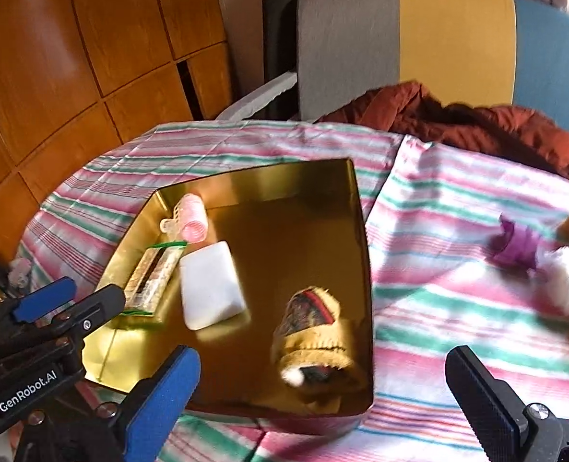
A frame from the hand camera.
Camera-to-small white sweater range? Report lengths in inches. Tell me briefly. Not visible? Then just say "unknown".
unknown
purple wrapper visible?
yes
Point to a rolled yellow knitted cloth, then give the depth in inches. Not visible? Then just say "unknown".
column 316, row 338, 7.2in
